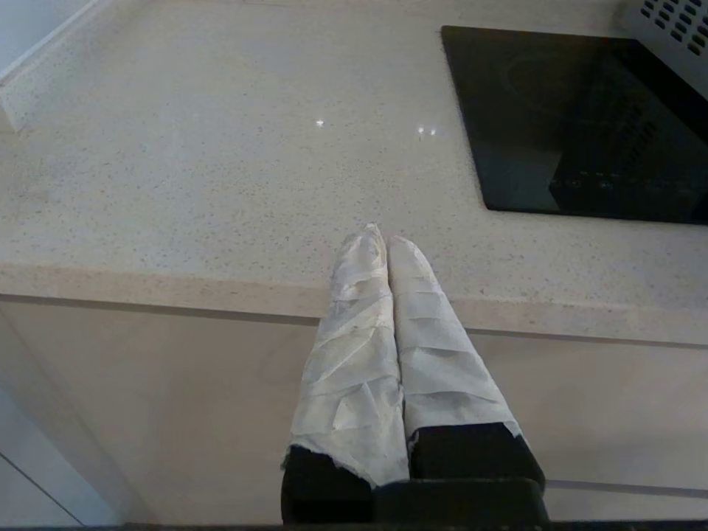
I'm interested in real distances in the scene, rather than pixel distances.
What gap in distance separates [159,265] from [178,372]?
0.177 m

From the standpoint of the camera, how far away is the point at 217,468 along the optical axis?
712 mm

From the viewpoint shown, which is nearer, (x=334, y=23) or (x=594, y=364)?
(x=594, y=364)

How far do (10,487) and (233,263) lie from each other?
589 mm

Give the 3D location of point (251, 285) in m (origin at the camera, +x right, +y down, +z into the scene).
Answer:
(-0.082, 0.016, 0.379)

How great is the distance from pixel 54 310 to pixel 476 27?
67.7cm

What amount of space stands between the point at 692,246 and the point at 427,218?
0.229 meters

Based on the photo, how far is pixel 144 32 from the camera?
0.674 metres

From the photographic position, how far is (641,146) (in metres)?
0.523

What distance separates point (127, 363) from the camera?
507mm

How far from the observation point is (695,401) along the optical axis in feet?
1.566

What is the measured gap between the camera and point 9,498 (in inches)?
26.53

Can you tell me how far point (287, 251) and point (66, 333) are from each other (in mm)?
269

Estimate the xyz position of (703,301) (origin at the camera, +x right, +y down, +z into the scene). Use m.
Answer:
(0.272, 0.028, 0.381)

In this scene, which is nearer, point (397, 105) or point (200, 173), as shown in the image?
point (200, 173)

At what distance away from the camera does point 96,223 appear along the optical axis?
0.411 m

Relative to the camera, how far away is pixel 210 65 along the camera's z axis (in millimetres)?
615

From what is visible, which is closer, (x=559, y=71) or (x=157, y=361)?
(x=157, y=361)

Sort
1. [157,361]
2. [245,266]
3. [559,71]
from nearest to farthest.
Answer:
1. [245,266]
2. [157,361]
3. [559,71]

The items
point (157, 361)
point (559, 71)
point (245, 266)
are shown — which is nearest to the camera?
point (245, 266)

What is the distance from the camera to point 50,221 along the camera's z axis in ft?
1.347

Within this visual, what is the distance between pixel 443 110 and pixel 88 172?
1.275 feet

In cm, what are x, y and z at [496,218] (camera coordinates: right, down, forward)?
(12.7, -4.2, 43.5)
